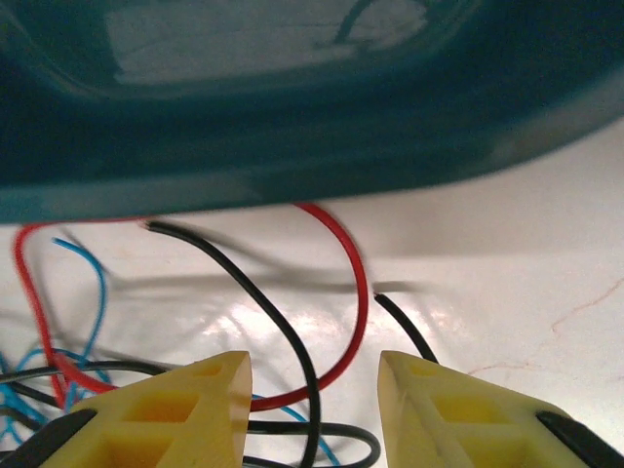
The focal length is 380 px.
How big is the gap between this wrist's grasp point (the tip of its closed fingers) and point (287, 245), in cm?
4.2

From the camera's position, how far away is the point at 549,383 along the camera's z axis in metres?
0.127

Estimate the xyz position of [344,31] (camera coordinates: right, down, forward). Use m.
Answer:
(0.009, -0.052, 0.099)

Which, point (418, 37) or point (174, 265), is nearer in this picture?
point (418, 37)

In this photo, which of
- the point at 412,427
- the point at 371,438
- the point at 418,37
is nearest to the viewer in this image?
the point at 412,427

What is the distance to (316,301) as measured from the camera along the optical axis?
0.417ft

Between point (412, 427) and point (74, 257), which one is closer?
point (412, 427)

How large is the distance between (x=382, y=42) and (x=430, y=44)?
0.040ft

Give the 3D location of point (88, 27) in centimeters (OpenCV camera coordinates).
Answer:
(-6.1, -5.7, 10.5)

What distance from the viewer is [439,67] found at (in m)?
0.098

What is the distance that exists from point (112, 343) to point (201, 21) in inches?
4.55

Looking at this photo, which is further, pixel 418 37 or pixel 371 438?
pixel 371 438

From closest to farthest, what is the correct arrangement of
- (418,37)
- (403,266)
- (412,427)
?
(412,427) → (418,37) → (403,266)

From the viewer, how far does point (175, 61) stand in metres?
0.106

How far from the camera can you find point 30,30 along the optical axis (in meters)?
0.106

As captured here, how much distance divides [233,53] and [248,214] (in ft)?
0.150

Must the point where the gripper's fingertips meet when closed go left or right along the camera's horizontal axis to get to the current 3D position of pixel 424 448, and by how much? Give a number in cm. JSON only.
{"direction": "right", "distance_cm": 1.7}

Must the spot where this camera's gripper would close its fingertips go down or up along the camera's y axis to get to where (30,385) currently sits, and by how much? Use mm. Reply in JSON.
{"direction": "down", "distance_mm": 28}

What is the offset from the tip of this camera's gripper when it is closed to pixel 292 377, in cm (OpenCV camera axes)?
(-0.8, 1.9, 4.5)

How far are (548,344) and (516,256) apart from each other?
0.111 ft

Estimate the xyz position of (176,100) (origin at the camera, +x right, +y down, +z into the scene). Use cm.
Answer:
(-3.8, -3.8, 10.9)

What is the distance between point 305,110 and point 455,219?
0.176 feet

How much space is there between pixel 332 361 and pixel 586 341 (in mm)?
82

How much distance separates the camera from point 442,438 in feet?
0.189

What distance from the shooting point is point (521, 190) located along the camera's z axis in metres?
0.108

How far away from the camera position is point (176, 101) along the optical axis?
10.9 centimetres

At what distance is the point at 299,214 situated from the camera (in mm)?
118
